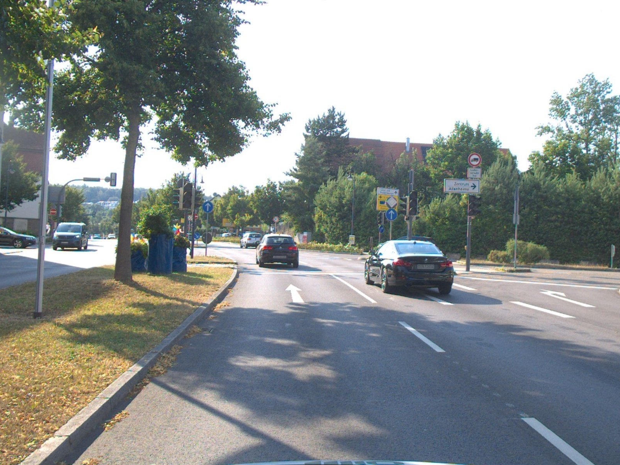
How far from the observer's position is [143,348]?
752cm

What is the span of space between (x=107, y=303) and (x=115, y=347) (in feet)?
16.0

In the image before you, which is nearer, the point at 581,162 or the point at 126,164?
the point at 126,164

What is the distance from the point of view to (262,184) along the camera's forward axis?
71056mm

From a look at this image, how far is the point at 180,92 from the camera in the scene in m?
14.6

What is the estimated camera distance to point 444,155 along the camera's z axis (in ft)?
217

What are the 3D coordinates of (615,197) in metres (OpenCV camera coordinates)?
(20.36, -2.19, 41.33)

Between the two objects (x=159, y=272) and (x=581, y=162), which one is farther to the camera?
(x=581, y=162)

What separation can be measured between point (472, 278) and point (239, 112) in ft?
39.3

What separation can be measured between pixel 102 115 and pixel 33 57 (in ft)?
23.4

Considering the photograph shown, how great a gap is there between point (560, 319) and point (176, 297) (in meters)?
7.79

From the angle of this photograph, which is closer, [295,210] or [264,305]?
[264,305]

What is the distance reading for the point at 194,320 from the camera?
1004 cm

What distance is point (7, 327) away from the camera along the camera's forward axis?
9.08 m

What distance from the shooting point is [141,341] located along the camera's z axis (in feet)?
26.5

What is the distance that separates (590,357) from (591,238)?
3787cm

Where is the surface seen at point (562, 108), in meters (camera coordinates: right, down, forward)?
(27.87, -13.01, 68.51)

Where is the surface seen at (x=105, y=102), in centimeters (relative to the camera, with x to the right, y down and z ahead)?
(-456, -277, 1404)

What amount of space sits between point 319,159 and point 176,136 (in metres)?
60.0

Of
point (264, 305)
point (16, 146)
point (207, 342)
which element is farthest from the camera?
point (16, 146)

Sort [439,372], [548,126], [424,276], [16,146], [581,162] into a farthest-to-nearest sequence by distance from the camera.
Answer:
1. [548,126]
2. [581,162]
3. [16,146]
4. [424,276]
5. [439,372]

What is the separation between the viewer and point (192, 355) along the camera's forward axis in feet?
26.0

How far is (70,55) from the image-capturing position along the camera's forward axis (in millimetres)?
7302
